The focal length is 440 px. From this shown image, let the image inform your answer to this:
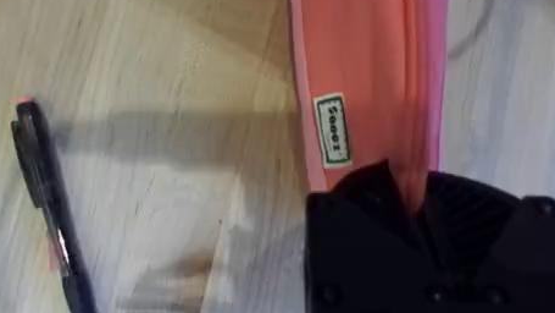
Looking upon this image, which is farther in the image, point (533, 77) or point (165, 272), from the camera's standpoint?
point (533, 77)

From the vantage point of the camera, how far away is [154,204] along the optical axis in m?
0.25

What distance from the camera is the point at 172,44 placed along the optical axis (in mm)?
257

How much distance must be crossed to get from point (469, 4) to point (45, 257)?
11.48 inches

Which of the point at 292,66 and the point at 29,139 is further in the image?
the point at 292,66

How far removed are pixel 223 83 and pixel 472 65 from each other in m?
0.16

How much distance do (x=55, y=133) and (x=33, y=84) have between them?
0.03 m

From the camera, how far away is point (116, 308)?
0.807ft

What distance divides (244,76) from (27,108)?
4.53 inches

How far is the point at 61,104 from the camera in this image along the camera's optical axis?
0.25 metres

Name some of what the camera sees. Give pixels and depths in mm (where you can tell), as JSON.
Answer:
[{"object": "black pen", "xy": [55, 224], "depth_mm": 238}, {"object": "bag", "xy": [365, 59]}]

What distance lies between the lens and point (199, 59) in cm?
25.8

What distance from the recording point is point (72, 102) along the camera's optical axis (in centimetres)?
24.9

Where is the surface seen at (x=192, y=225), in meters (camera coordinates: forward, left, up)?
(0.253, 0.048, -0.039)

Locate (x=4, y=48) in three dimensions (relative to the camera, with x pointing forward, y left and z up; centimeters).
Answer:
(24.6, 14.7, 5.8)

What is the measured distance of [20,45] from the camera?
247mm

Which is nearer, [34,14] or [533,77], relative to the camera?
[34,14]

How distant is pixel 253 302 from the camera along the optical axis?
0.836 feet
